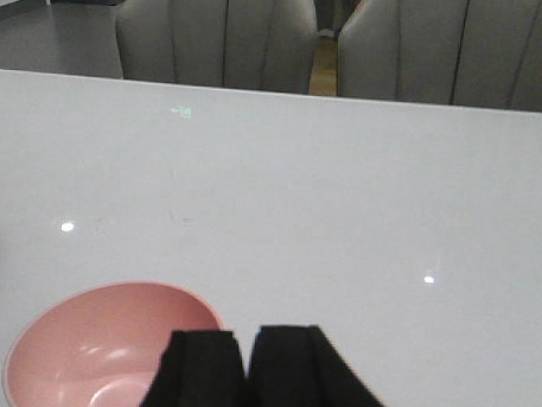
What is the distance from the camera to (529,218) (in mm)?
604

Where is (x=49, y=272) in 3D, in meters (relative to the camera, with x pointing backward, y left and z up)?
(-0.516, 0.200, -0.062)

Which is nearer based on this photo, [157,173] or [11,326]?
[11,326]

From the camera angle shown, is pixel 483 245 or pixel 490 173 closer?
pixel 483 245

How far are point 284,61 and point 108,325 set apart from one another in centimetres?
100.2

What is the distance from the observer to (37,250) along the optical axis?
1.789 feet

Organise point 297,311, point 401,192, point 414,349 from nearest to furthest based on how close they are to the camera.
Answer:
point 414,349 → point 297,311 → point 401,192

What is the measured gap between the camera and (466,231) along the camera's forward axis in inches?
22.97

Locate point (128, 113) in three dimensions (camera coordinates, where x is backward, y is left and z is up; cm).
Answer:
(-85.6, 21.1, 13.3)

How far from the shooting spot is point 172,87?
37.58 inches

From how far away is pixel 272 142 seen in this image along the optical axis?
2.504 feet

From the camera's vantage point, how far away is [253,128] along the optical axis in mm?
806

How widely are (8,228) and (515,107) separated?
1.015m

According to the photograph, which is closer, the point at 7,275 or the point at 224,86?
the point at 7,275

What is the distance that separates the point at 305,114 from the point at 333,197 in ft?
0.794

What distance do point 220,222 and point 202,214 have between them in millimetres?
27

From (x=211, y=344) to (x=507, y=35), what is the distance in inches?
49.64

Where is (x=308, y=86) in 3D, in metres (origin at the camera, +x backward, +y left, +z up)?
(-1.314, -0.084, 0.261)

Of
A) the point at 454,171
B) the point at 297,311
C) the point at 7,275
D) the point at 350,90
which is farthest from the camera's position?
the point at 350,90

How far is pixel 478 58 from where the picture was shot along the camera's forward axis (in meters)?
1.248

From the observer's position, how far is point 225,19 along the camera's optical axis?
1.412 metres

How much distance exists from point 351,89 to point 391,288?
809mm

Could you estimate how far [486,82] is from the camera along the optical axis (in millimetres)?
1247
